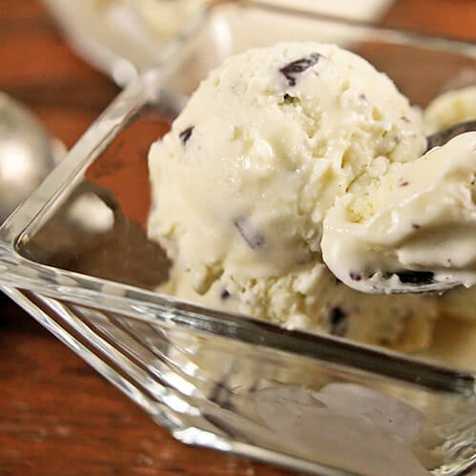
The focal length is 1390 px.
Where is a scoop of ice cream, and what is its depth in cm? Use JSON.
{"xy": [271, 158], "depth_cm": 26.2}
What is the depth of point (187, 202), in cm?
27.0
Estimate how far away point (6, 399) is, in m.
0.297
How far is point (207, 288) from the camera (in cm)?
27.2
